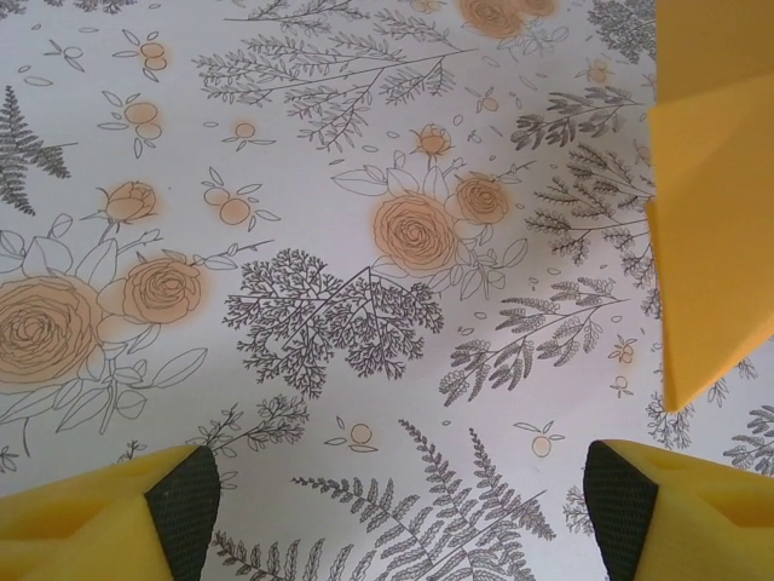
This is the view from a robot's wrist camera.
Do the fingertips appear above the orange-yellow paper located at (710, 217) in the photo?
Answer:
No.
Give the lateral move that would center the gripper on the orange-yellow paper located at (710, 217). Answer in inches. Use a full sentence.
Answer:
The side offset from the fingertips to the orange-yellow paper located at (710, 217) works out to 3.4 inches right.
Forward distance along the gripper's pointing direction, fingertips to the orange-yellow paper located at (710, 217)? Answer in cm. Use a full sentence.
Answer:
Moving straight along its axis, the tool tip reaches the level of the orange-yellow paper located at (710, 217) after 5.5 centimetres.
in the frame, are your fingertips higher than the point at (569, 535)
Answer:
Yes.
